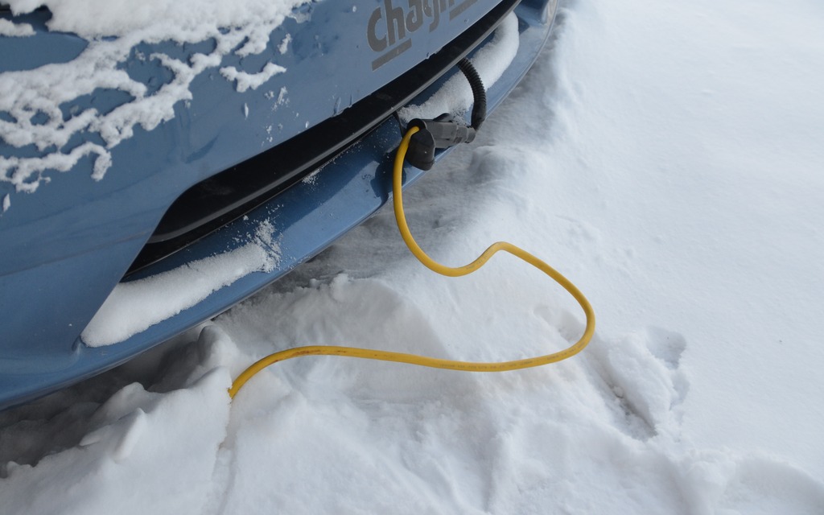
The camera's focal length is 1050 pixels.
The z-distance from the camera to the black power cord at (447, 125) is 115.7 cm.
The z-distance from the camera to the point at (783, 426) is 116.2 cm.
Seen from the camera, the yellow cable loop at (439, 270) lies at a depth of 117.6 cm.
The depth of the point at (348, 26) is 97.9 cm.
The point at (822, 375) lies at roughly 122.1 cm from the camera.
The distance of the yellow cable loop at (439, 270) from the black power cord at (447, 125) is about 16.3 cm.
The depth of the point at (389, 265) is 126.7 cm.
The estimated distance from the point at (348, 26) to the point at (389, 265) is 36.7 cm.
